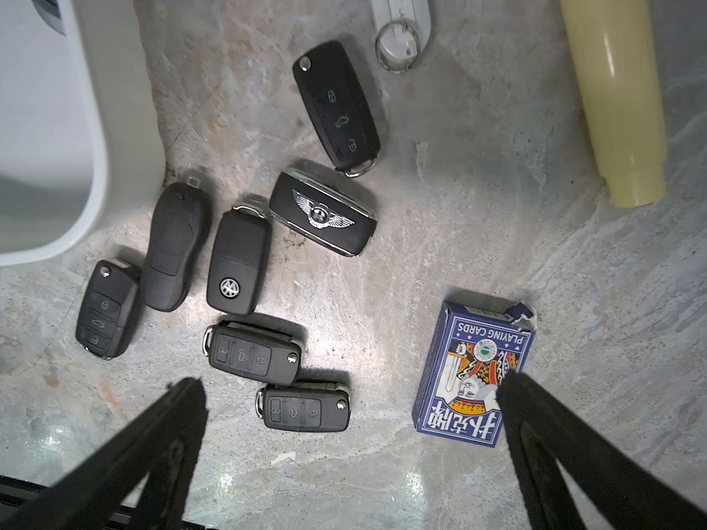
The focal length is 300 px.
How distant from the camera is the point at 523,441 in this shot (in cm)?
8.7

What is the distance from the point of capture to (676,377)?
23.5cm

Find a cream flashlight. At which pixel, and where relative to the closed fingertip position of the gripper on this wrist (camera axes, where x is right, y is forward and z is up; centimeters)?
(614, 100), offset (15.1, 7.8, 13.8)

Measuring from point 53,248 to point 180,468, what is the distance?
0.416 feet

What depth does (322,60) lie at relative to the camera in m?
0.175

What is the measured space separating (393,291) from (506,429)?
126mm

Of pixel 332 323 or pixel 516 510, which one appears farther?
pixel 516 510

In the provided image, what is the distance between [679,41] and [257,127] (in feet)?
0.935

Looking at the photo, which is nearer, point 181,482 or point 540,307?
point 181,482

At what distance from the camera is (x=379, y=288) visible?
21.5 cm

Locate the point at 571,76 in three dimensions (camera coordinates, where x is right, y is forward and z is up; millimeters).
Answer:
(143, 197, 116)

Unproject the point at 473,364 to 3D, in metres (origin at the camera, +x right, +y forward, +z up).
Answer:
(0.082, 0.205, -0.063)

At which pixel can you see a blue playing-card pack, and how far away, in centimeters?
(472, 371), 20.6 centimeters

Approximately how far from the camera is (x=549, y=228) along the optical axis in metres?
0.213

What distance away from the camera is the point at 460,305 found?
0.213 m

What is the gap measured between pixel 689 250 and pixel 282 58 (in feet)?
1.029

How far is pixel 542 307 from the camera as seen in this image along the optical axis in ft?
0.727

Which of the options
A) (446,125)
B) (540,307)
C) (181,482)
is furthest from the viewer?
(540,307)

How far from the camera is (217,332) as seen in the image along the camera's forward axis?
0.203 metres
